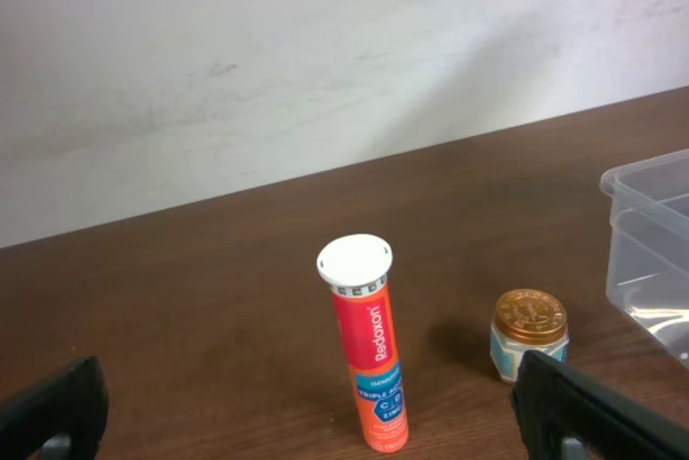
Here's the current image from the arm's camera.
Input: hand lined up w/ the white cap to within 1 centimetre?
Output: No
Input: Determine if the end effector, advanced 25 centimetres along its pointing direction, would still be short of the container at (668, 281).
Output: No
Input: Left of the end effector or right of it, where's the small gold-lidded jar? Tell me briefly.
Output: Right!
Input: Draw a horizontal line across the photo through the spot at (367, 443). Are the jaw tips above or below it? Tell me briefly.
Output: The jaw tips appear above the spot at (367, 443) in the photo.
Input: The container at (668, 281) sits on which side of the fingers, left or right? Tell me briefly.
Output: Right, as far as I can tell.
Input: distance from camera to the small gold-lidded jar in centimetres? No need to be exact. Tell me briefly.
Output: I'd say 24 centimetres.
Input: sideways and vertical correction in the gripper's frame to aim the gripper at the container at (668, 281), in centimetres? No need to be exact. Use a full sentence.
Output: It's 21 centimetres right and 7 centimetres down in the gripper's frame.
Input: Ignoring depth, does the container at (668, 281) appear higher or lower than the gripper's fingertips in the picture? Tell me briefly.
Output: The container at (668, 281) is higher in the picture.
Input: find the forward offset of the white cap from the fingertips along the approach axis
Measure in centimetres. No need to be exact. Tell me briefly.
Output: 9 centimetres ahead.
